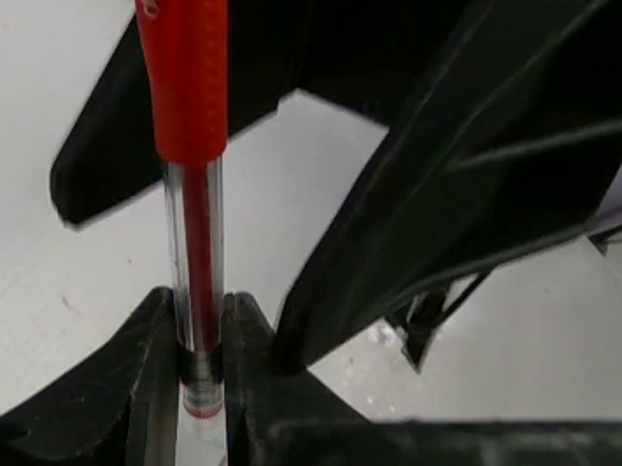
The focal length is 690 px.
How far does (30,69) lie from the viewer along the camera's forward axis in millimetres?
433

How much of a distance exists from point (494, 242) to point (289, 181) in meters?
0.431

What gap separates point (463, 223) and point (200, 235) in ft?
0.158

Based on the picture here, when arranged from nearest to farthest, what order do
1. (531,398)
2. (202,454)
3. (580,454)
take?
(580,454), (202,454), (531,398)

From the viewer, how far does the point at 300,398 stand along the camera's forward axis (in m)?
0.086

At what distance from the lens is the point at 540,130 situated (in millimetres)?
122

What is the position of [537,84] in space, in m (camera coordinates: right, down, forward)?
(0.035, -0.023, 0.113)

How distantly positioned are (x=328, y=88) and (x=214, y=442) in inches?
12.11

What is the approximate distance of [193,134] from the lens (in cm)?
9.5

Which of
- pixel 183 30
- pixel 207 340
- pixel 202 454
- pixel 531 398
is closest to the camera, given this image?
pixel 183 30

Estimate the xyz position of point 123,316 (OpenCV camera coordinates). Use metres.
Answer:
(-0.115, 0.051, 0.410)

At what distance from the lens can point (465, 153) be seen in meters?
0.105

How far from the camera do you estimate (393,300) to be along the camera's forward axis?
0.116 metres

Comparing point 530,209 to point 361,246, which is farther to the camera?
point 530,209

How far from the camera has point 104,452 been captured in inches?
2.50

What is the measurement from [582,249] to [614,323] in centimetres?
9.0

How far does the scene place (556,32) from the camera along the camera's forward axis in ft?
0.322

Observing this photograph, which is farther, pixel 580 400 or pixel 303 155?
pixel 580 400

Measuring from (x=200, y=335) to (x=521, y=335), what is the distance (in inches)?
24.07

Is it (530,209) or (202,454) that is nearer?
(530,209)

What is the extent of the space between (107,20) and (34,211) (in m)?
0.177

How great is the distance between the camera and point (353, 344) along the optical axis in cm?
53.2

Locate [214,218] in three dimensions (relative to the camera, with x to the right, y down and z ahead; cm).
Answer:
(-1.6, -0.2, 11.0)
